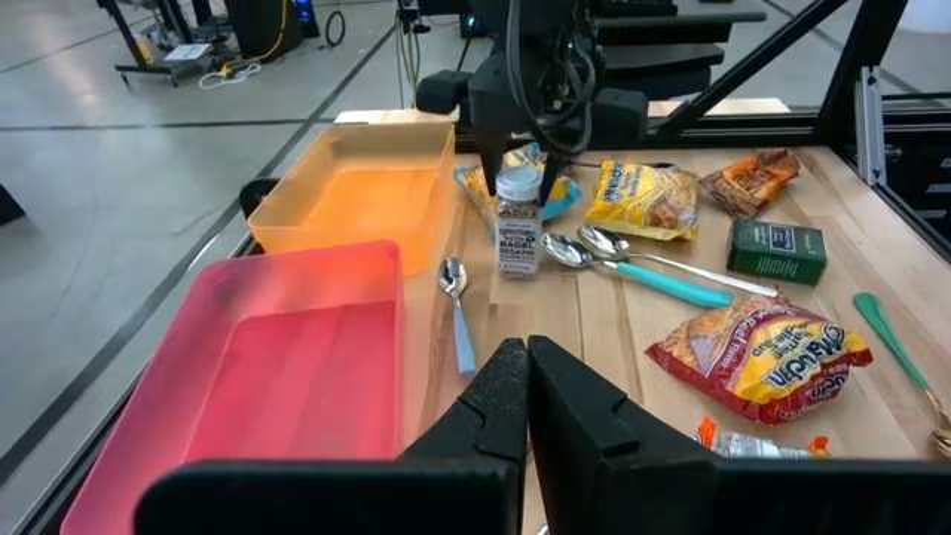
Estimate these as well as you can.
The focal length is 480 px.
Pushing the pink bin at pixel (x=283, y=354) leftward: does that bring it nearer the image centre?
no
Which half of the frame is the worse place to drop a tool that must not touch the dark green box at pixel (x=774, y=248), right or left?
right
